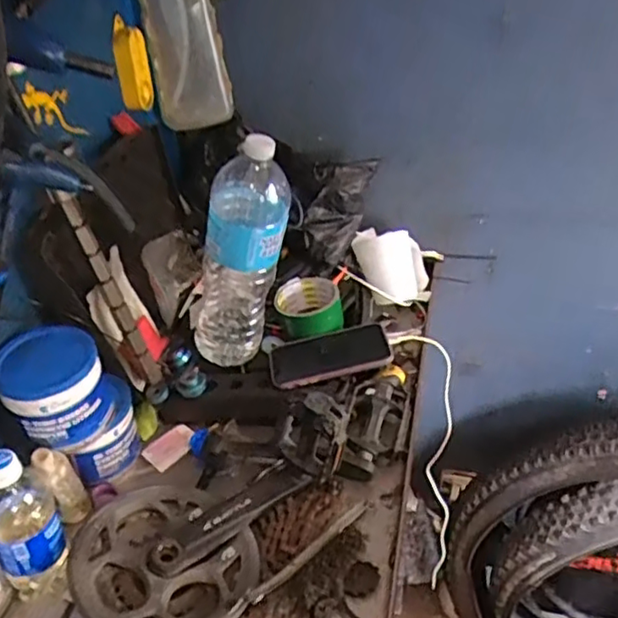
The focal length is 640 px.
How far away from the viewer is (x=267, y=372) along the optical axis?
811 mm

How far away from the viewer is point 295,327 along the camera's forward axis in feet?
2.773

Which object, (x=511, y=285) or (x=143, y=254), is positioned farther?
(x=511, y=285)

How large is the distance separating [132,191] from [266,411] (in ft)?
1.145

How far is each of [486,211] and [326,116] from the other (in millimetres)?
282

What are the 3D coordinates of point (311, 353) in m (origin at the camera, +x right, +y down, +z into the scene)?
(0.004, 0.057, 0.825)

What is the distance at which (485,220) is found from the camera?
989mm

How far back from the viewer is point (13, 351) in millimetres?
641

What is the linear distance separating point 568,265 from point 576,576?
28.15 inches

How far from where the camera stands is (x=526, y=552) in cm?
112.7

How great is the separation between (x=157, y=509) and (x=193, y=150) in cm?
54.1

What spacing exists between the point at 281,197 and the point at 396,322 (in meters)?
0.333

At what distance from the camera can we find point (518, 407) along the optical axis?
3.995 feet

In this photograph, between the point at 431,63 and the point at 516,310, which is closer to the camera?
the point at 431,63

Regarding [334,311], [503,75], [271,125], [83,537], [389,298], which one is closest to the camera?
[83,537]

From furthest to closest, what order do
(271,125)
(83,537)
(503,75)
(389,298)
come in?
(271,125) → (389,298) → (503,75) → (83,537)

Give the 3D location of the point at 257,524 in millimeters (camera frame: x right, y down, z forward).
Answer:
(-55, 231, 687)

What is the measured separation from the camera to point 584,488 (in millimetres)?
1086

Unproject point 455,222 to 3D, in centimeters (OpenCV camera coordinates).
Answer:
(23.5, -13.9, 102.4)

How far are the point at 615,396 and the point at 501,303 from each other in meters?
0.279

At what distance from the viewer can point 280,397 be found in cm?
77.9

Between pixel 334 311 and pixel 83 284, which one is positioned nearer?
pixel 83 284

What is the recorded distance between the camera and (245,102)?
109.4 centimetres
